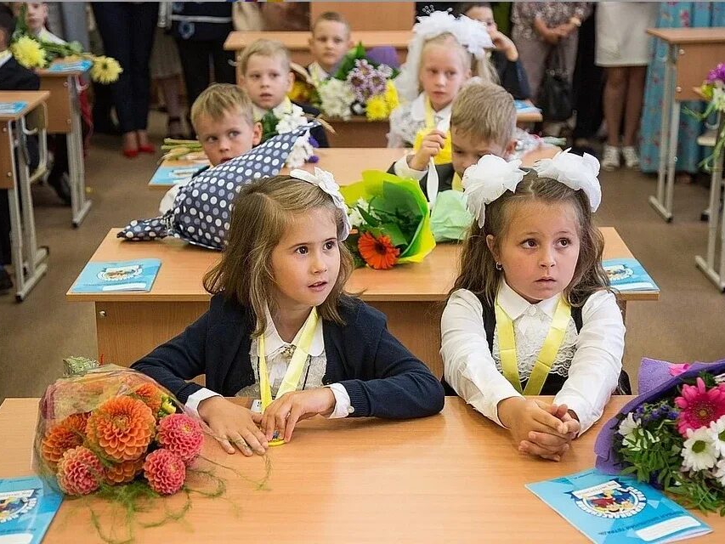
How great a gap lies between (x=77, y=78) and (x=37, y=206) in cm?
90

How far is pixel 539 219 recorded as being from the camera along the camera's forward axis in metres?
1.99

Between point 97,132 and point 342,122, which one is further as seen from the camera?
point 97,132

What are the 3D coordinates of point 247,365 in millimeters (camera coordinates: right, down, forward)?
(-225, 184, 1983)

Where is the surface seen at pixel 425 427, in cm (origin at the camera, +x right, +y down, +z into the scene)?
(11, 27, 175)

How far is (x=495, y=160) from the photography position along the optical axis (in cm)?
210

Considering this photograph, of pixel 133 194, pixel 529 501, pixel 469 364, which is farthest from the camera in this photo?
pixel 133 194

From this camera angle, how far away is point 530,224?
2.00 metres

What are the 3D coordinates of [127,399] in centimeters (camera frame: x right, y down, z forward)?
(-34, 19, 148)

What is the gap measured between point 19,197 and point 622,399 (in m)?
3.89

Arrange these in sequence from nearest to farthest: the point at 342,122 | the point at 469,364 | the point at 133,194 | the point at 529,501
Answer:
1. the point at 529,501
2. the point at 469,364
3. the point at 342,122
4. the point at 133,194

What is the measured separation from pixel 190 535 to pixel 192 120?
2.26 meters

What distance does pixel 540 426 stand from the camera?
1.64 m

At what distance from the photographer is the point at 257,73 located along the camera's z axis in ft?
14.2

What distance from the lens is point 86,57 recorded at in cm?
590

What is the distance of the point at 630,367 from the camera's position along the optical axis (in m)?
3.82

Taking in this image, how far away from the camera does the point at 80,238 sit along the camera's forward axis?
543 cm

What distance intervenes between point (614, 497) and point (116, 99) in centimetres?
620

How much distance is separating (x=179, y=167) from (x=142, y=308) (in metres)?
1.20

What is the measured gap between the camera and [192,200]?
2750 millimetres

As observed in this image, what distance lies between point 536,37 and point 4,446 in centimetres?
582

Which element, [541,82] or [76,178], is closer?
[76,178]

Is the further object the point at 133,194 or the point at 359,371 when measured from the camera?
the point at 133,194
